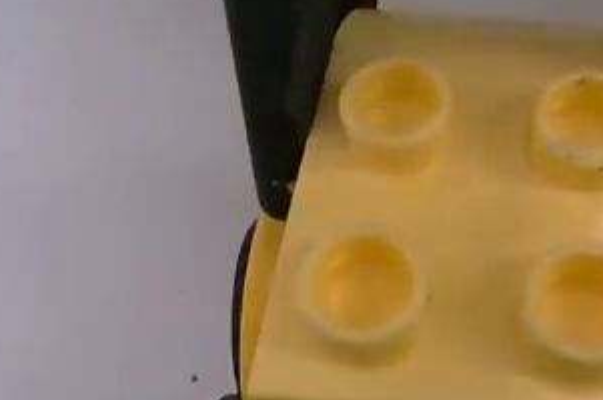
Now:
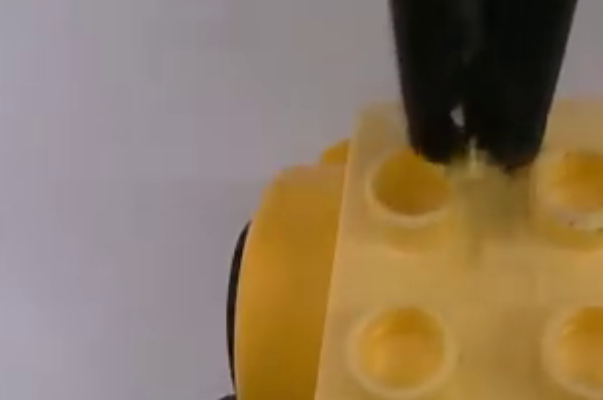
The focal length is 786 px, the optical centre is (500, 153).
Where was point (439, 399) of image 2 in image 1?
moved
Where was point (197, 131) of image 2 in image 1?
[215, 121]
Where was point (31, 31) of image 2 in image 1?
[42, 20]
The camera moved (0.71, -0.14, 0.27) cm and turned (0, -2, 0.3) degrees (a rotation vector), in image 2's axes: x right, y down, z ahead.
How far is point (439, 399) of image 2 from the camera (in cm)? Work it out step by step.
Match in image 1: it moved, so can't triangulate
Depth by eye ≈ 5.9 cm
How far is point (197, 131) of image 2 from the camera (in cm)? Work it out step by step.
Match in image 1: (215, 121)
Lens distortion: small
With the camera's turn undone = (215, 121) rotated by (0, 2, -0.3) degrees = (246, 123)
Shift in x = 246 − 197 = 49 px
Pixels from centre = 246 − 500 = -254 px
Depth = (focal length × move right − pixels from centre × move ahead) / shift = (786 × 0.71 − (-254) × 0.27) / 49 = (558.06 − (-68.58)) / 49 = 626.64 / 49 = 12.8 cm
